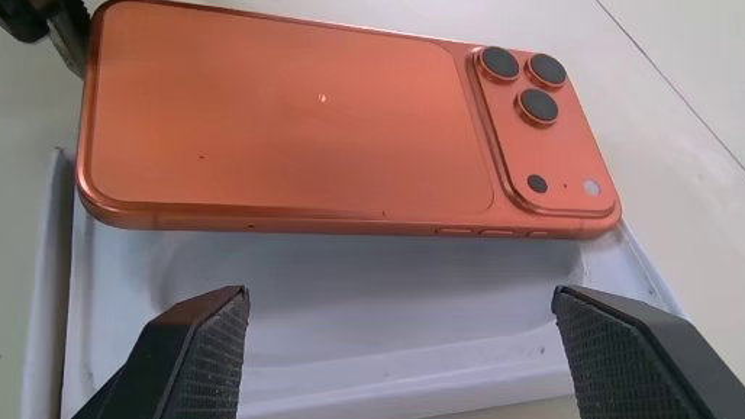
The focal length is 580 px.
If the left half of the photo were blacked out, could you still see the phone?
no
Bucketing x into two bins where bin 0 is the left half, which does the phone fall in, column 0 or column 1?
column 0
